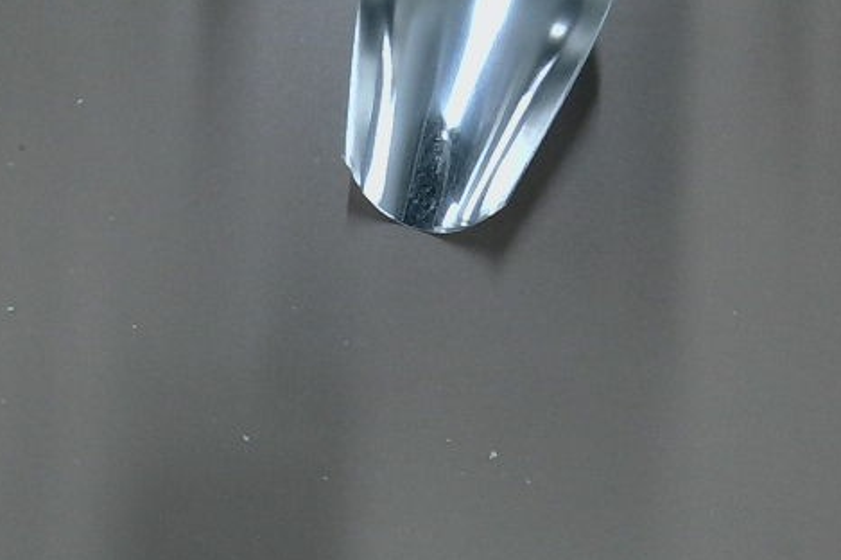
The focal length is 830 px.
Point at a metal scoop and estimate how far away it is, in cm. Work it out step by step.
Pixel: (477, 26)
Edges: (351, 70), (569, 87)
Apparent size = sqrt((569 - 351)^2 + (87 - 70)^2) = 219 px
Real size ≈ 8.6 cm
Depth = focal length * real size / apparent size = 830 * 8.6 / 219 = 32.6 cm
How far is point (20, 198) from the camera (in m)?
0.365
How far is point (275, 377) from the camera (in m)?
0.351
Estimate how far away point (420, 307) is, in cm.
34.8
